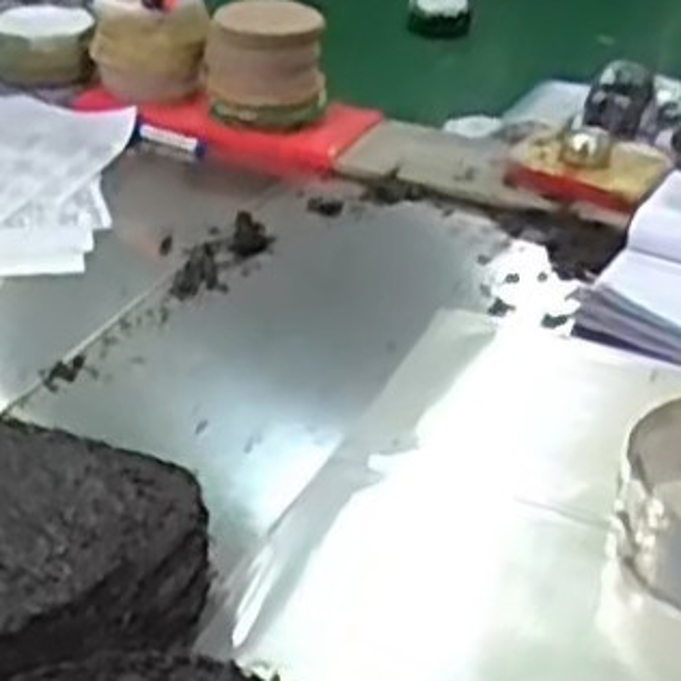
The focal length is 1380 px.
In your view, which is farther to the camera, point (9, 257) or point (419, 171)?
point (419, 171)

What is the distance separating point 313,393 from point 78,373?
25.6cm

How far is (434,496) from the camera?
1.207 metres

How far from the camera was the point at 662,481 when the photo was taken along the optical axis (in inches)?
48.79

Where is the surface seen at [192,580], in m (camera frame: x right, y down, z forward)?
(-0.109, 0.178, 1.028)

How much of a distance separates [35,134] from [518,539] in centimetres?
97.6

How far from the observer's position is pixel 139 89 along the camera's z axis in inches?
74.01

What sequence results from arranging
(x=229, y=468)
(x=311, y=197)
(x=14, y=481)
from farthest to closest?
(x=311, y=197)
(x=229, y=468)
(x=14, y=481)

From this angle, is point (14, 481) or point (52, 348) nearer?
point (14, 481)

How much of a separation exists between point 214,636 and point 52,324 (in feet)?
1.730

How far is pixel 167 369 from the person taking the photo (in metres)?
1.450

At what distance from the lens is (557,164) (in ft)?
5.598

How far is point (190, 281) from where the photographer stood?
154.7 cm

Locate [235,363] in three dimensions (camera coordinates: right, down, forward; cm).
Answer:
(-11.2, 2.4, 148.6)

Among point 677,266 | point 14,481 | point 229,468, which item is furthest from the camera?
point 677,266

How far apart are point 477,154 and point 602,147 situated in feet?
0.578

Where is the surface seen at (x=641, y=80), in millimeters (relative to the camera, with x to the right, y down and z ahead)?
(547, -472, 2494)

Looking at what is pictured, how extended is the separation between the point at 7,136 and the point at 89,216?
23.5 cm

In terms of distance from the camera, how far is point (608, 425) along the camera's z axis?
129.5 centimetres

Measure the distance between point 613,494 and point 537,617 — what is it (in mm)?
148

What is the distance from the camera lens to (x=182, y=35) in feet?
6.002

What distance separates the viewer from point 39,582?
849 mm
